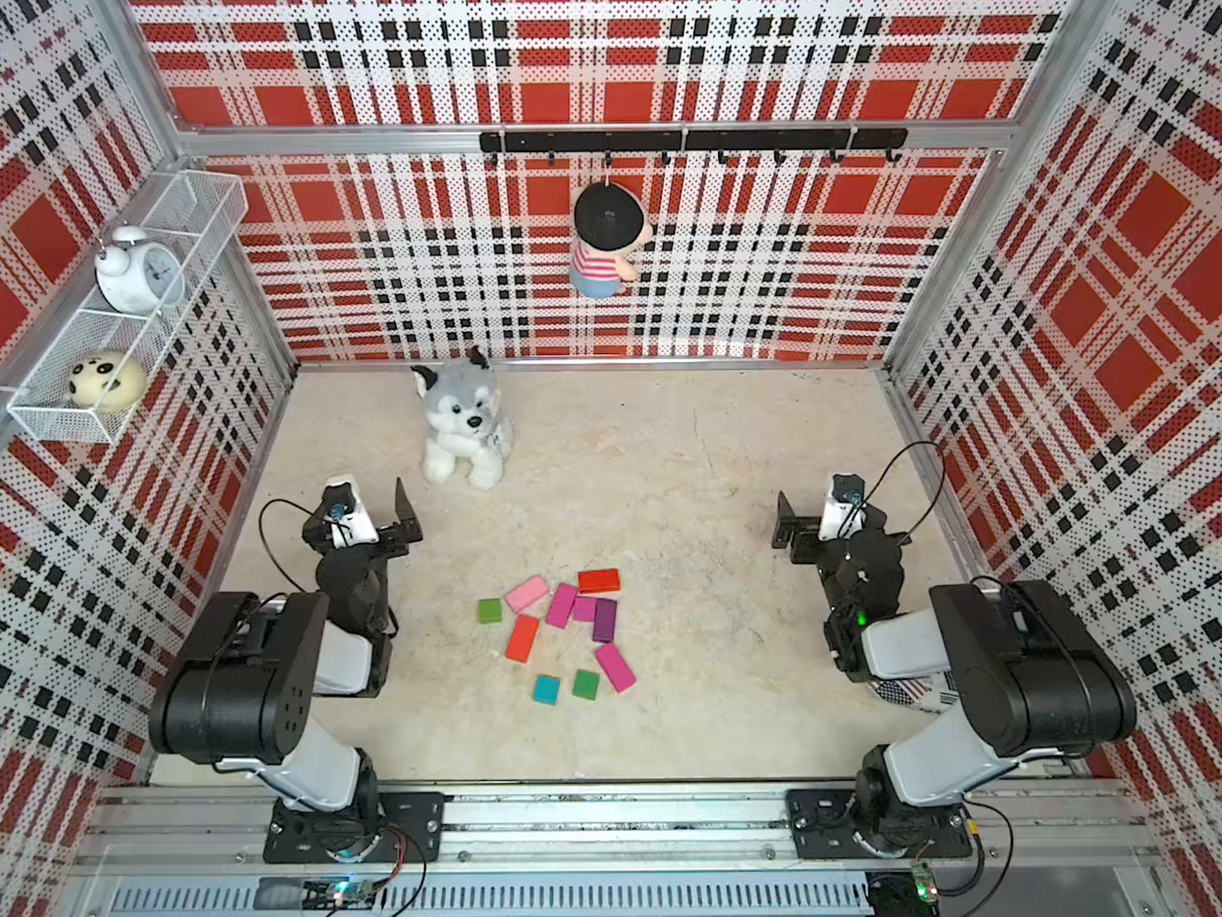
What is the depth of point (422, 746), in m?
0.811
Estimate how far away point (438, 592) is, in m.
0.949
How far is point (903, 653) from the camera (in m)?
0.631
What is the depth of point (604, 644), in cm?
89.1
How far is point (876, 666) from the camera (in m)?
0.674
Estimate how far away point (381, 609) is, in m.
0.759
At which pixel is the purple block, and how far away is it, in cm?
(604, 624), 91.3 cm
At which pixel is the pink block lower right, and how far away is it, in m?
(612, 660), 0.877 m
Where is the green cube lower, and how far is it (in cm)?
(585, 684), 85.7 cm
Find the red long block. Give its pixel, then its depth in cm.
(525, 630), 89.9 cm
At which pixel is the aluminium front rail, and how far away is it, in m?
(657, 862), 0.746 m
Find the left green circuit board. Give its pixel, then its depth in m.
(348, 893), 0.701 m
